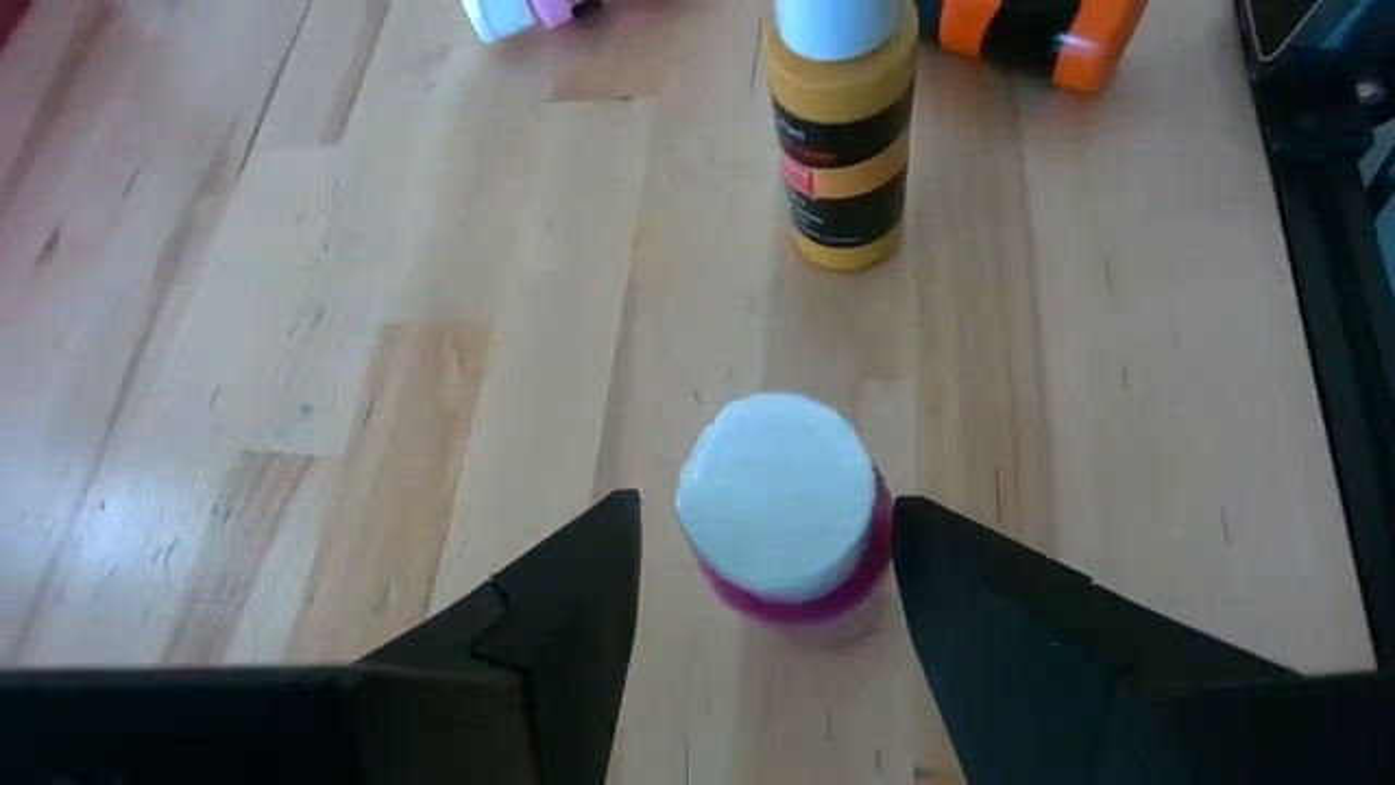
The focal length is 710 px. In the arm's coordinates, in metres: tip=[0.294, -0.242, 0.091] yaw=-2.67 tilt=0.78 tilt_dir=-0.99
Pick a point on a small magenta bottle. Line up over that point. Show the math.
Small magenta bottle: pixel (783, 524)
Spot straight below the gripper: (768, 522)
Gap right in the picture ≈ 0.003 m
Gap up in the picture ≈ -0.004 m
Picture right, in the arm's axes = (cos(yaw), sin(yaw)) = (cos(-2.67), sin(-2.67)) = (-0.891, -0.454)
Picture up, in the arm's axes = (-sin(yaw), cos(yaw)) = (0.454, -0.891)
Move = gap right · picture right + gap up · picture up = 0.003 · (-0.891, -0.454) + (-0.004) · (0.454, -0.891) = (-0.004, 0.002) m
Target = tip + move = (0.294, -0.242) + (-0.004, 0.002) = (0.290, -0.240) m
Distance to move = √((-0.004)² + 0.002²) = 0.004 m
Lined up to begin with (within 0.02 m)? 0.004 < 0.02, so yes
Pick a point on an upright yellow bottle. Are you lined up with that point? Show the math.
Upright yellow bottle: pixel (840, 136)
Spot straight below the gripper: (768, 522)
Gap right in the picture ≈ 0.020 m
Gap up in the picture ≈ 0.094 m
Picture right, in the arm's axes = (cos(yaw), sin(yaw)) = (cos(-2.67), sin(-2.67)) = (-0.891, -0.454)
Picture up, in the arm's axes = (-sin(yaw), cos(yaw)) = (0.454, -0.891)
Move = gap right · picture right + gap up · picture up = 0.020 · (-0.891, -0.454) + 0.094 · (0.454, -0.891) = (0.025, -0.093) m
Target = tip + move = (0.294, -0.242) + (0.025, -0.093) = (0.319, -0.335) m
Distance to move = √(0.025² + (-0.093)²) = 0.096 m
Lined up (within 0.02 m)? 0.096 ≥ 0.02, so no
